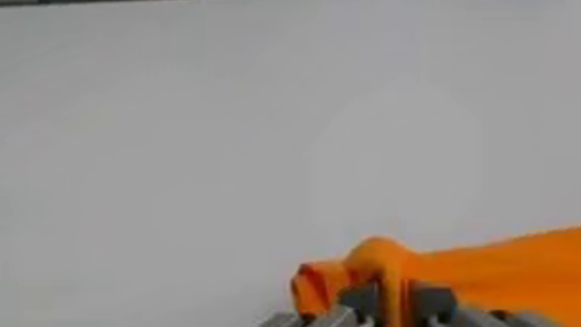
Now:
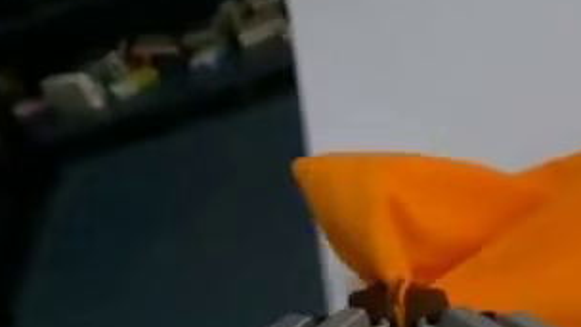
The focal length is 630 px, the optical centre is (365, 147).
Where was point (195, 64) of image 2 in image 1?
out of view
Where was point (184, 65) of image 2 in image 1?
out of view
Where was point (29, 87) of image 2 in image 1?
out of view
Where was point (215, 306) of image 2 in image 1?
out of view
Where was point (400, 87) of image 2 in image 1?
out of view
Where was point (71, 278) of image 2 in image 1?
out of view
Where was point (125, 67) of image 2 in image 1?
out of view
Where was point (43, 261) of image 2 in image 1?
out of view
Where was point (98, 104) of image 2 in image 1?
out of view
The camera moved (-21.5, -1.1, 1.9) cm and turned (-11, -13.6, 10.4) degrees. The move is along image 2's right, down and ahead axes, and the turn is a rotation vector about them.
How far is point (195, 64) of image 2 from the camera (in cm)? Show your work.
In image 1: out of view, so can't triangulate
Estimated depth: about 191.3 cm
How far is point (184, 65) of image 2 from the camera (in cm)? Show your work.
In image 1: out of view, so can't triangulate
Estimated depth: about 193.6 cm
